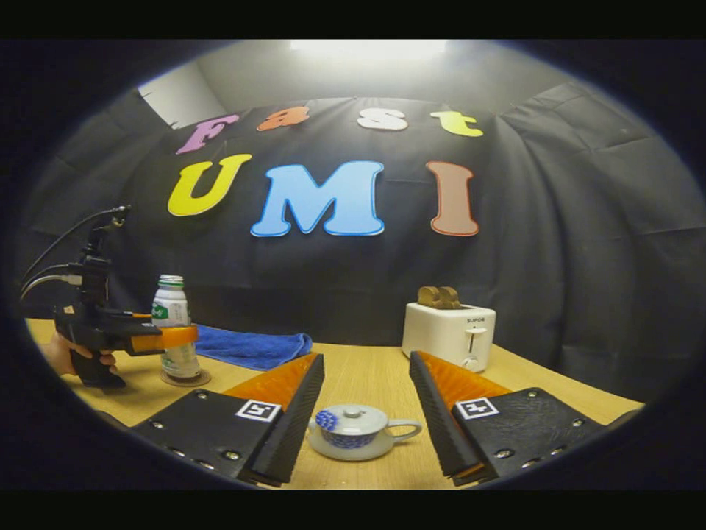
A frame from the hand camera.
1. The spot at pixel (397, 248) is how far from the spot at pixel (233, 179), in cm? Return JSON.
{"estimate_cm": 61.2}
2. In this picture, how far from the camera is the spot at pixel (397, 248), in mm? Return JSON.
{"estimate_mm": 579}
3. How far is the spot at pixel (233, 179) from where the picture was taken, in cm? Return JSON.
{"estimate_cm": 63.6}
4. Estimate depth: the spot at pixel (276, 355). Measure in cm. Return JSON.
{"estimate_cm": 42.0}
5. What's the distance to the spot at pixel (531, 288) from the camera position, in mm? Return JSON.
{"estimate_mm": 510}
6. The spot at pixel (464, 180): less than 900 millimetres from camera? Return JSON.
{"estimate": true}
